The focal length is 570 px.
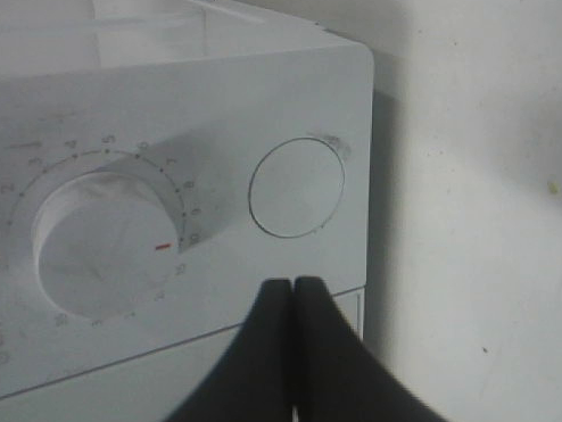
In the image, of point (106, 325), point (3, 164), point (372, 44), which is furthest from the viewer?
point (372, 44)

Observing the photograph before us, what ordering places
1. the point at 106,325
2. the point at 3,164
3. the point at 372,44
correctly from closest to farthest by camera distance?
the point at 3,164
the point at 106,325
the point at 372,44

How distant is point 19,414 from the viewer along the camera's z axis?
180 millimetres

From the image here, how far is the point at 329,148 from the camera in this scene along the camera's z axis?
18.2 centimetres

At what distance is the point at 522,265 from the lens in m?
0.158

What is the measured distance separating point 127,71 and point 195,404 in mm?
103

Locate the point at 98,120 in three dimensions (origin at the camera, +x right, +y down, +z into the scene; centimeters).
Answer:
(-4.9, -2.4, 15.1)

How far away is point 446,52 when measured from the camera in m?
0.173

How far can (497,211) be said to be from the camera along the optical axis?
164 millimetres

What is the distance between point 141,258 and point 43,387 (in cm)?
5.8

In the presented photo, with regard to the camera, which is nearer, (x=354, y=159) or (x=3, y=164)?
(x=3, y=164)

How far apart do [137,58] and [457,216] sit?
0.356 ft

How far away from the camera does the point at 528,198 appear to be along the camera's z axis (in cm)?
15.2

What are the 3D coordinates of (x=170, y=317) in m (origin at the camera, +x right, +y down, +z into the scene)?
(-0.035, 0.034, 0.185)

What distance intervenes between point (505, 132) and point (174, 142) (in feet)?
0.303

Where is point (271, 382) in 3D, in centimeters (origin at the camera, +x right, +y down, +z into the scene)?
(-0.1, 2.3, 8.0)

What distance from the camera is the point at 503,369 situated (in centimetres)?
17.1

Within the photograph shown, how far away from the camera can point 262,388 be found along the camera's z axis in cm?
7.8

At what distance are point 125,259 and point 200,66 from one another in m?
0.057

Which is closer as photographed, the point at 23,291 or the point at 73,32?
the point at 23,291

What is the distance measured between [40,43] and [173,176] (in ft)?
0.210

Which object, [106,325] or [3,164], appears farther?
[106,325]

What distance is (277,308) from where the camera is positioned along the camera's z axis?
0.337 ft
